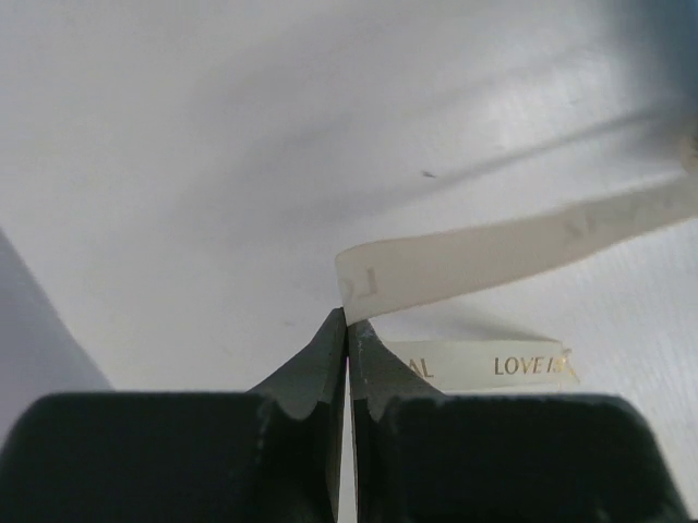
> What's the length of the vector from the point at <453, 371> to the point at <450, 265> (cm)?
6.6 centimeters
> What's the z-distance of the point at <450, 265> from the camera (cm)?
24.8 centimeters
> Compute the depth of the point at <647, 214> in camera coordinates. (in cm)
21.5 centimeters
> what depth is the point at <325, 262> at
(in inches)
10.4 inches
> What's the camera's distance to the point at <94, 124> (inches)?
10.5 inches
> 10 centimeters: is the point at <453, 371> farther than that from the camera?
yes
